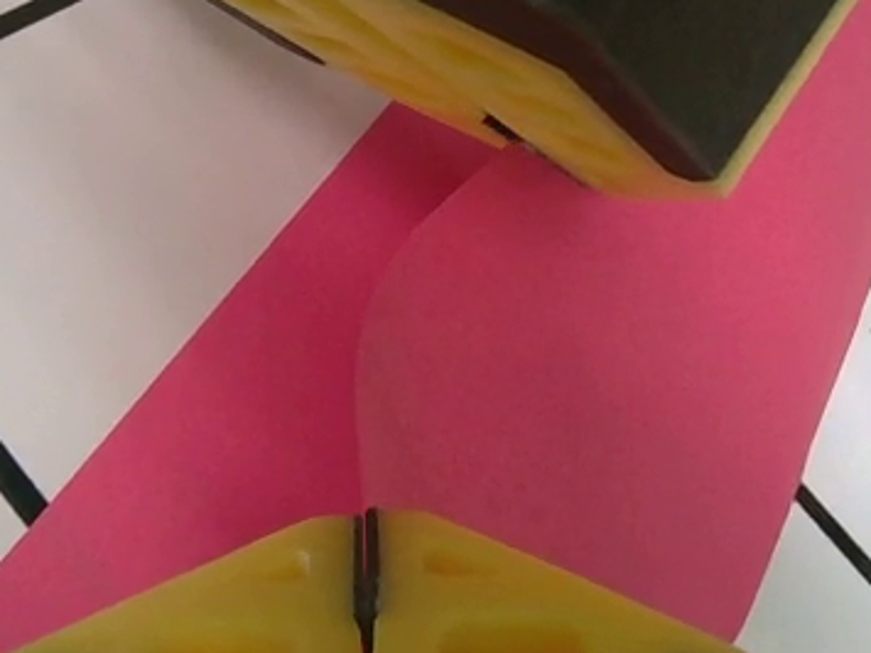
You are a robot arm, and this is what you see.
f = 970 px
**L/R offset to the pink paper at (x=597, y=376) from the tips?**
Right 3.7 centimetres

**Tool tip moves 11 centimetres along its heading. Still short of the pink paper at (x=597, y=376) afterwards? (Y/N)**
N

